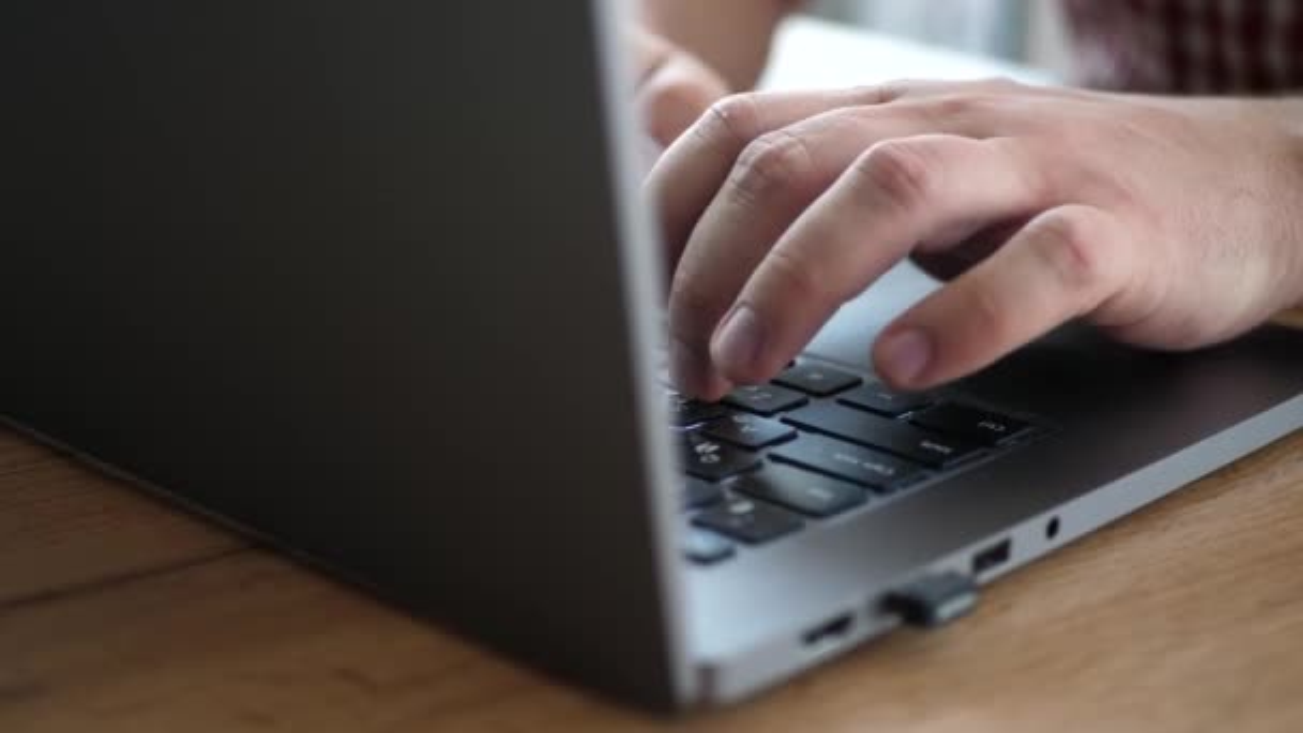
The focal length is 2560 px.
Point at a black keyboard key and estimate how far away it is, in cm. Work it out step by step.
Location: (884, 434)
Edge pixels: (787, 414), (976, 453)
Apparent size = √((976 - 787)² + (453 - 414)²) = 193 px
True size ≈ 4.5 cm
Distance = focal length · true size / apparent size = 2560 · 4.5 / 193 = 59.7 cm
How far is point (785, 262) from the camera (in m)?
0.58
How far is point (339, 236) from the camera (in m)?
0.50
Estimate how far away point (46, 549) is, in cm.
58.1
